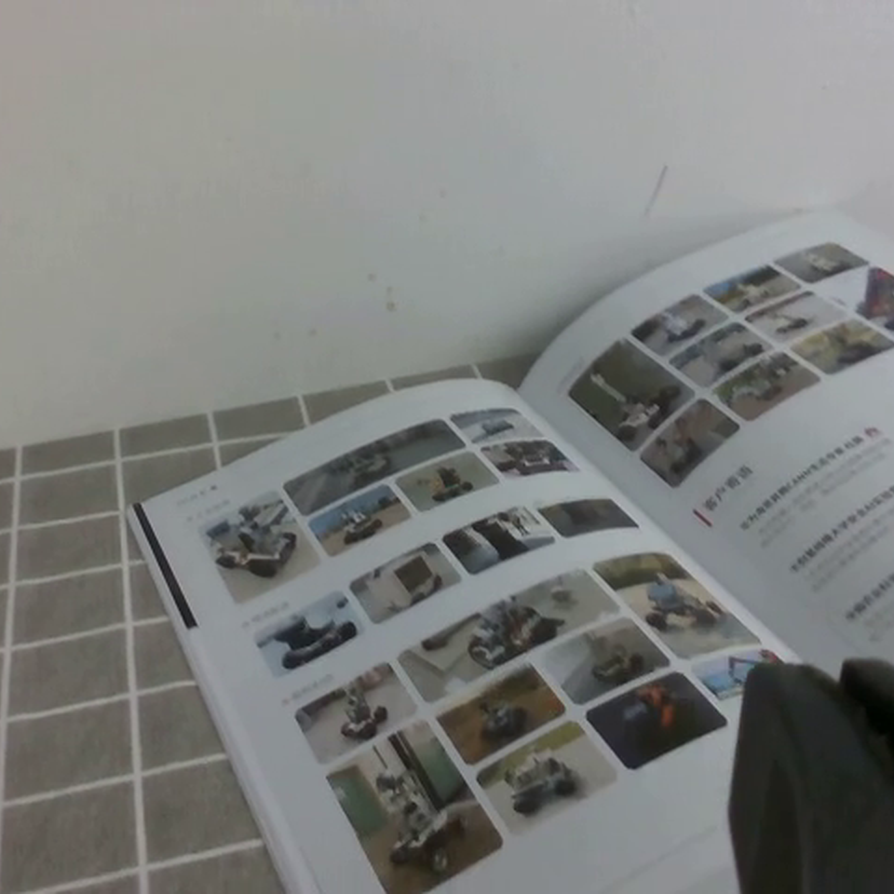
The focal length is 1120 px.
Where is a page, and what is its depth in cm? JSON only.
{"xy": [474, 671], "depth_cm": 42.5}
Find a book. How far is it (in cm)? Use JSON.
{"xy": [474, 609], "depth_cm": 44.9}
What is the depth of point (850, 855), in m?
0.076
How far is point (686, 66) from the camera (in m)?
0.536
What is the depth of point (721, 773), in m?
0.385
